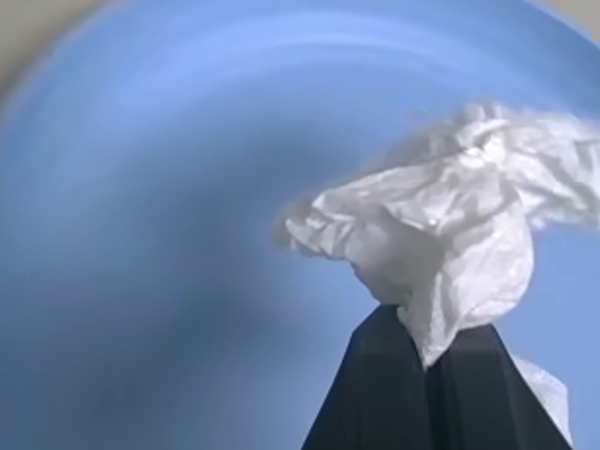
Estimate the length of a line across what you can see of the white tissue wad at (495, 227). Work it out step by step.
Actual size ~ 2.9 cm
Endpoints: (432, 129), (530, 280)
Apparent size = sqrt((530 - 432)**2 + (280 - 129)**2) = 180 px
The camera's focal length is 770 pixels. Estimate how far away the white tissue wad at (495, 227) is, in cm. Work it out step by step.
Distance = focal length * actual size / apparent size = 770 * 2.9 / 180 = 12.4 cm
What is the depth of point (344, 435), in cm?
9.4
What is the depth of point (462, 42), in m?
0.229
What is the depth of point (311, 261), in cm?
20.4
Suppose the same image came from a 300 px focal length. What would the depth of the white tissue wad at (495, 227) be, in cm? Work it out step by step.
Distance = focal length * actual size / apparent size = 300 * 2.9 / 180 = 4.8 cm
